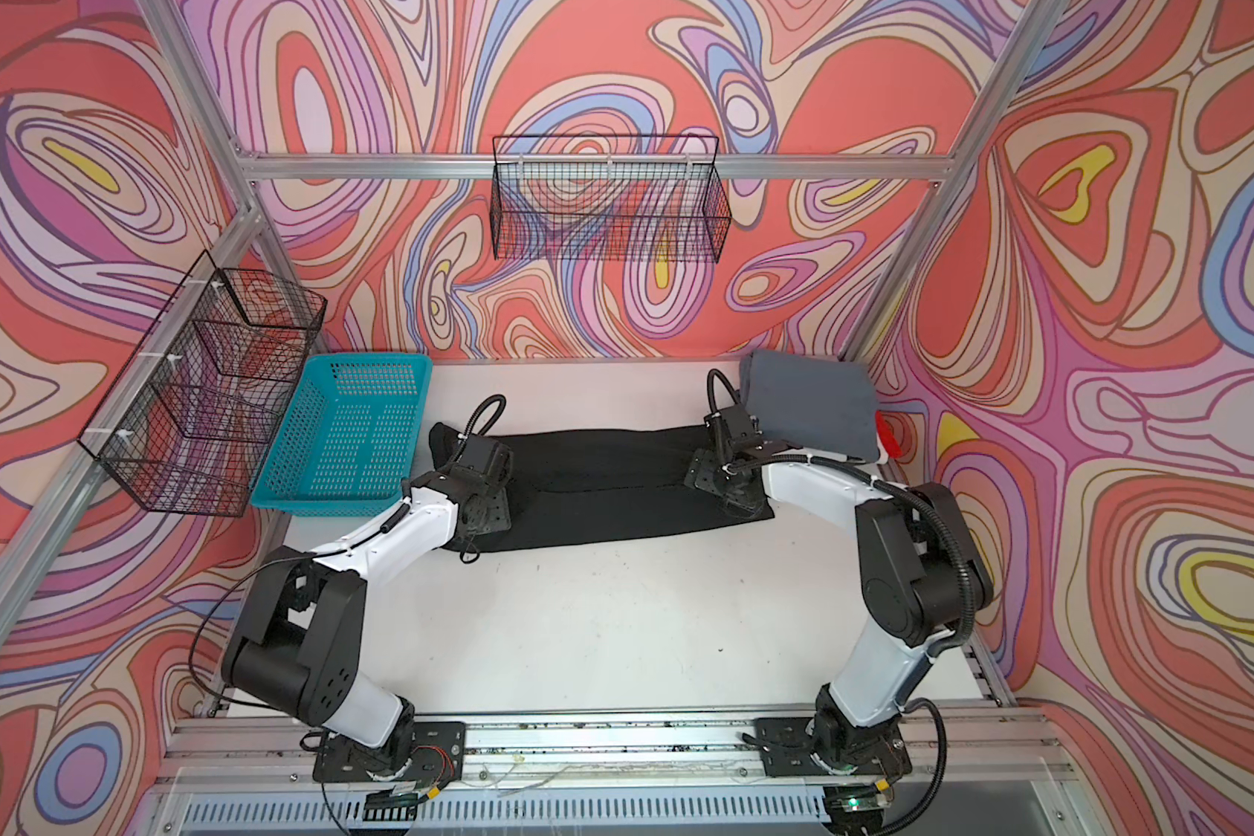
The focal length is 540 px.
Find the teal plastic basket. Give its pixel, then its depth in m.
(342, 434), 1.112 m
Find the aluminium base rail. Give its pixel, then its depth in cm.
(196, 753), 75.8 cm
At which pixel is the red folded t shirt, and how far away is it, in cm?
(892, 444), 106.8 cm
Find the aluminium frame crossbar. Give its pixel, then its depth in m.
(250, 165), 0.911 m
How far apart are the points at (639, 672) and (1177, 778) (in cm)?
60.7
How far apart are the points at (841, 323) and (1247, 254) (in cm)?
69.6
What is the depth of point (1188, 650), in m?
0.59
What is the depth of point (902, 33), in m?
0.81
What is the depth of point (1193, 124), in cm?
58.8
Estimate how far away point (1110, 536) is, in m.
0.67
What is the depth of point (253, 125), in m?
0.89
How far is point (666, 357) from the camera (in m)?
1.29
